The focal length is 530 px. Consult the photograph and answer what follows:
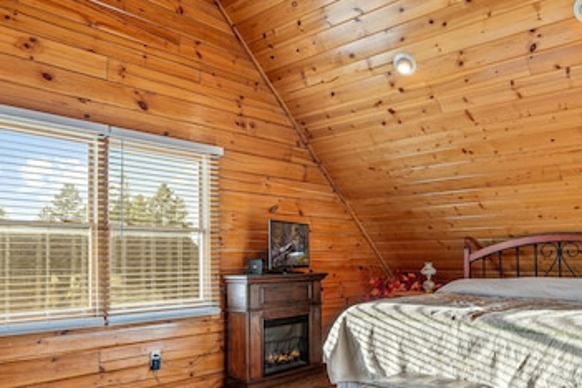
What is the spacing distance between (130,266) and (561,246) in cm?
355

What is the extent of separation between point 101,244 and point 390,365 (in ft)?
6.89

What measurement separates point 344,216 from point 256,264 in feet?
4.83

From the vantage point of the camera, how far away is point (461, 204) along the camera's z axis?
4.71 metres

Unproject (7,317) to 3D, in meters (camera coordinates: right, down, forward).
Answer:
(-1.66, 0.74, 3.26)

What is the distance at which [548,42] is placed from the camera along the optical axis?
3245 mm

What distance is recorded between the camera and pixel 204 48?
4.48 meters

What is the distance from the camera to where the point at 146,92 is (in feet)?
13.5

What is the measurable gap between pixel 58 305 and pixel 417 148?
2.94 metres

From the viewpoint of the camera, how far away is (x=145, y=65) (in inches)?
162

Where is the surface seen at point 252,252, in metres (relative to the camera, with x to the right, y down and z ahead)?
(-0.32, 0.52, 4.65)

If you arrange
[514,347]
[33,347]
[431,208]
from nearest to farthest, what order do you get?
[514,347] < [33,347] < [431,208]

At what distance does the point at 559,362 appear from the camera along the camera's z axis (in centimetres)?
241

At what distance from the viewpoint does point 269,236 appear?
177 inches

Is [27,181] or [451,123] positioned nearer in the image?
[27,181]

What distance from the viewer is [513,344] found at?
262 cm

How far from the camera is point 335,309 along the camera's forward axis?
5336 millimetres

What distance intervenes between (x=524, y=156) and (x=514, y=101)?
0.52 meters

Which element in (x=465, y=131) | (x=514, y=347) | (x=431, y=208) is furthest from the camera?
(x=431, y=208)

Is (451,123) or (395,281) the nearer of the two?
(451,123)

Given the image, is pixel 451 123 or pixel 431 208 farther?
pixel 431 208

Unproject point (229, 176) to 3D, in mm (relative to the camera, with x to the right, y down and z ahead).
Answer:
(-498, -128, 4554)

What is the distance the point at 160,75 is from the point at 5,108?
1.16 meters
